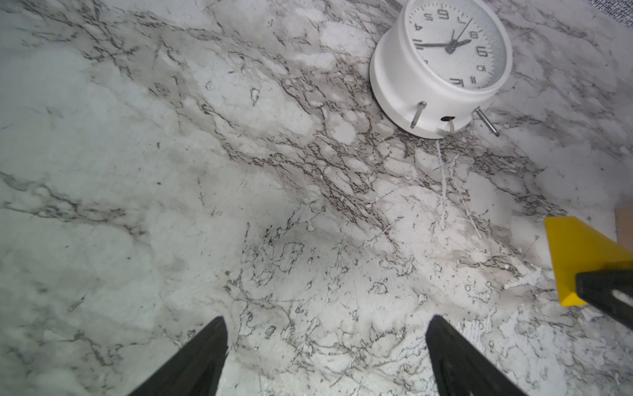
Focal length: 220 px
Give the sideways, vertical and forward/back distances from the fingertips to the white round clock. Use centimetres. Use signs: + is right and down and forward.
9.7, -10.0, 14.9
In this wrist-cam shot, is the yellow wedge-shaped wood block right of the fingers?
Yes
